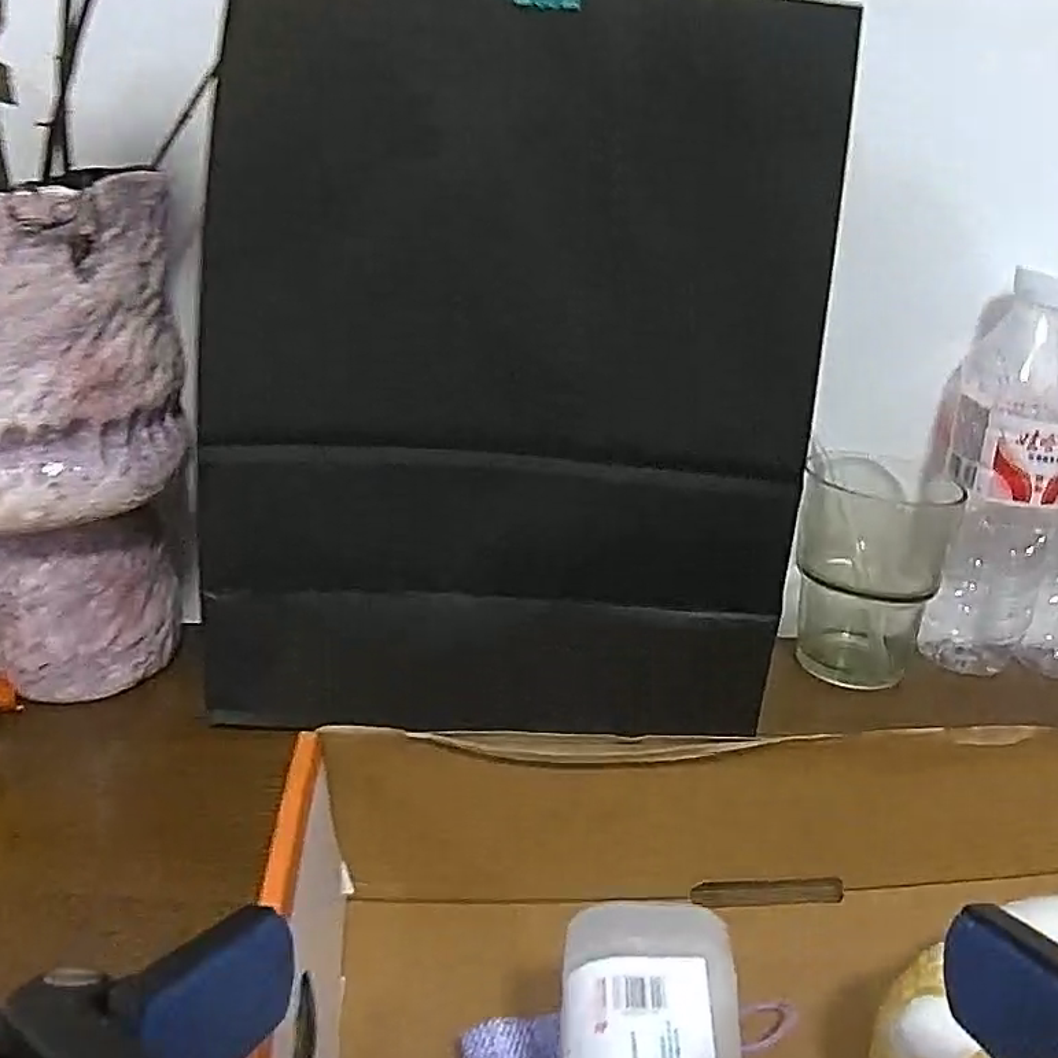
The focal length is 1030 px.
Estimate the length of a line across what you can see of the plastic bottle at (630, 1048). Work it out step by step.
Actual size ≈ 4.2 cm
Edge pixels: (559, 1050), (740, 1047)
Size in the image = sqrt((740 - 559)^2 + (1050 - 1047)^2) = 181 px
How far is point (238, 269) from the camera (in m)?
0.36
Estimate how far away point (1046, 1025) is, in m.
0.11
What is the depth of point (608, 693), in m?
0.46
